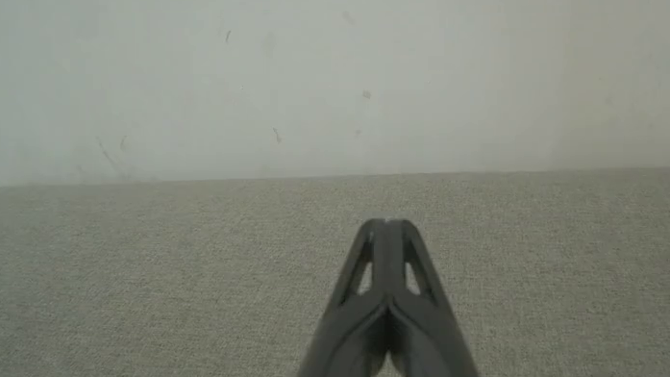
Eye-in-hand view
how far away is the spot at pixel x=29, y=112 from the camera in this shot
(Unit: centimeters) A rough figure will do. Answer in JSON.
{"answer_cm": 69}

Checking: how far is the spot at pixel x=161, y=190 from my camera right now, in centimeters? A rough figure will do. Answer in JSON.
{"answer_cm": 48}

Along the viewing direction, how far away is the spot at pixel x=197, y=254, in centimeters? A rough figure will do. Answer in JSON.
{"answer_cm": 37}

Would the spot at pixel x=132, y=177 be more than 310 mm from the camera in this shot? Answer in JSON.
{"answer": true}

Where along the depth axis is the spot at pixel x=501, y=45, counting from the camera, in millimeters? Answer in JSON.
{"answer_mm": 484}

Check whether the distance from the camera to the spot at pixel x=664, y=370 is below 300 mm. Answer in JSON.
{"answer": true}

